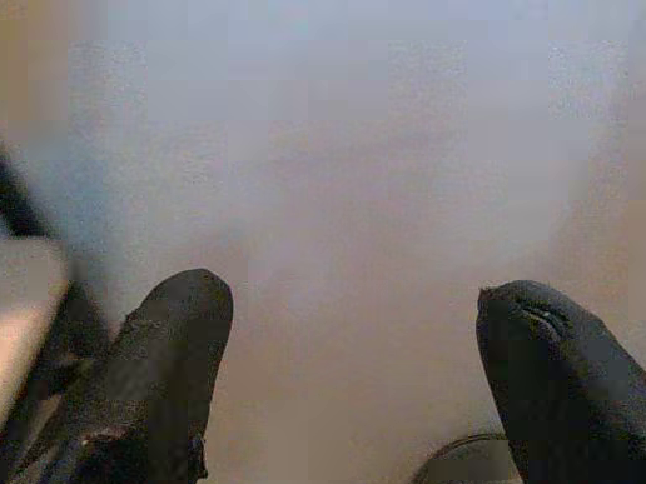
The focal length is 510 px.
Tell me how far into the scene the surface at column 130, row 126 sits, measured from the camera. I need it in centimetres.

The surface at column 130, row 126 sits about 35.0 centimetres away.

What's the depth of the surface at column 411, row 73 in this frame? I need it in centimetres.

It's about 35.1 centimetres away.

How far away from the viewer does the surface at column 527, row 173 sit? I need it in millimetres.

It's about 413 millimetres away.

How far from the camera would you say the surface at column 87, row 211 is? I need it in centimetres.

Close to 38.3 centimetres.

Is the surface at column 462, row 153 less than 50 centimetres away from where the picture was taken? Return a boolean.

true

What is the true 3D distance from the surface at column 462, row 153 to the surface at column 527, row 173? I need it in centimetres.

Somewhere around 6.1 centimetres.

